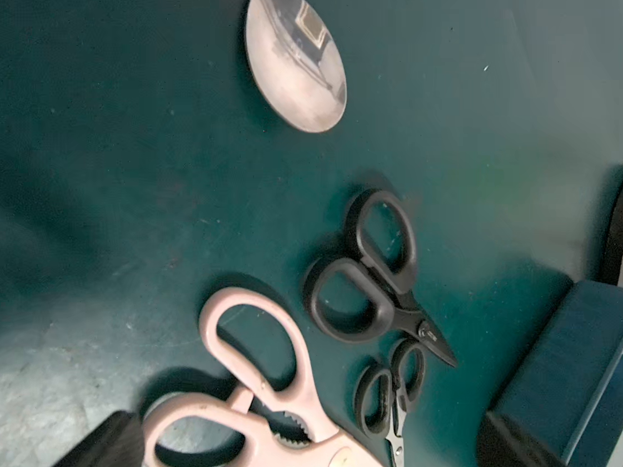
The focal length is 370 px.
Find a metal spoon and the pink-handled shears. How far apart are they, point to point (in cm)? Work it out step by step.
Metal spoon: pixel (298, 63), depth ≈ 12.8 cm
Pink-handled shears: pixel (262, 411), depth ≈ 17.2 cm
Offset across the image ≈ 13.3 cm
Depth offset = 17.2 − 12.8 = 4.4 cm
Straight-line distance = √(offset across the image² + depth offset²) = √(13.3² + 4.4²) = 14.0 cm
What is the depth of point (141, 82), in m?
0.11
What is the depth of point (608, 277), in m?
0.45
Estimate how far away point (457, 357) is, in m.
0.28
